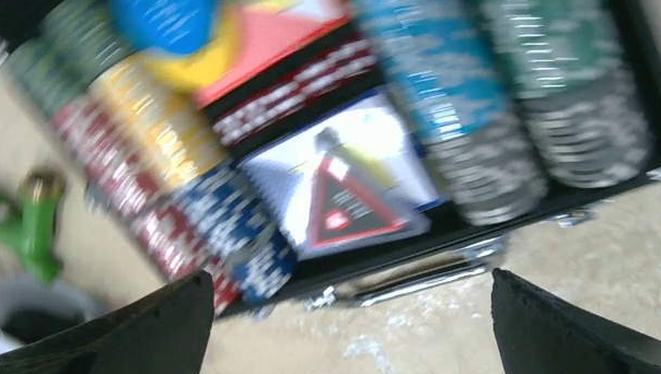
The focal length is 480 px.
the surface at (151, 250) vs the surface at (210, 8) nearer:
The surface at (210, 8)
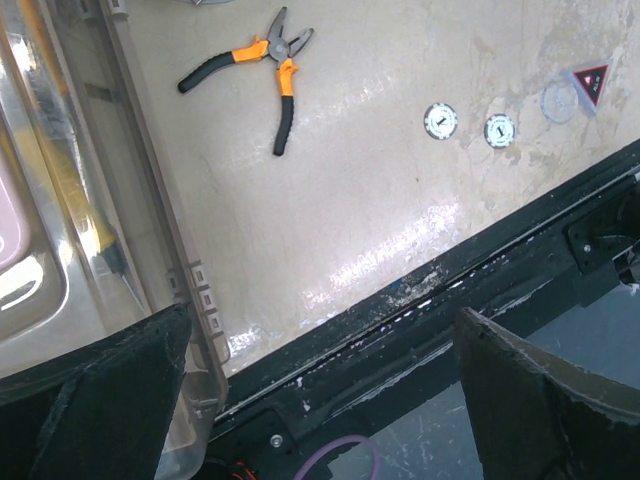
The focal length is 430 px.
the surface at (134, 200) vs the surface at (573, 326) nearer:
The surface at (134, 200)
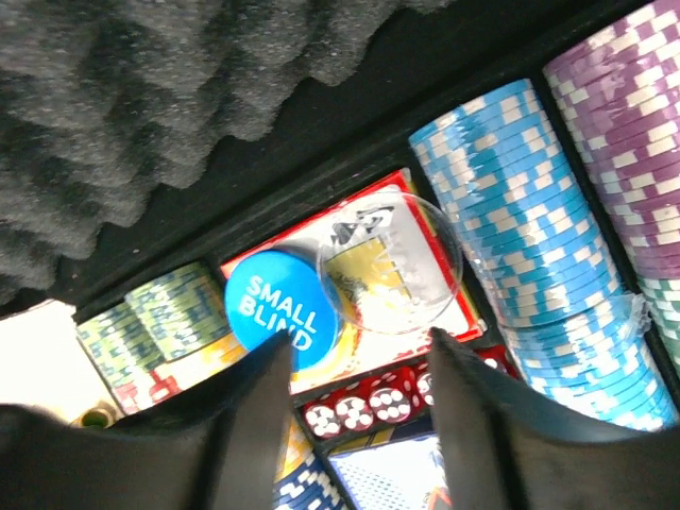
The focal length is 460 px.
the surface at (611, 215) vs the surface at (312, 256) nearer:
The surface at (611, 215)
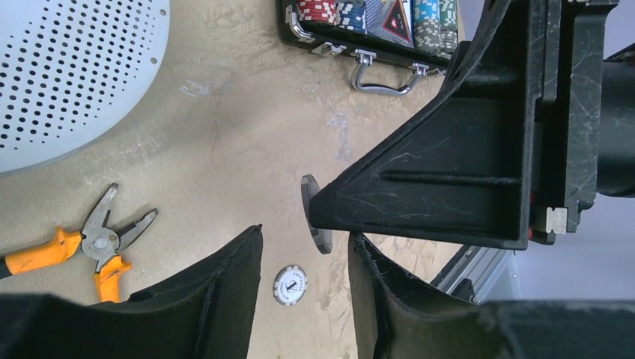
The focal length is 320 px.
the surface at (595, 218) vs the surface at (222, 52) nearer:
The surface at (222, 52)
